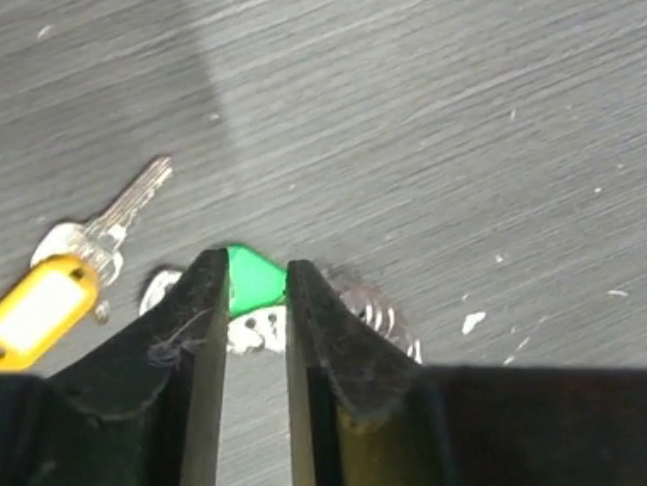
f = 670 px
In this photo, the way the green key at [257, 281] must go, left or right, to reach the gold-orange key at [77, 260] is left.
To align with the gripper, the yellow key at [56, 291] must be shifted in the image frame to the right.
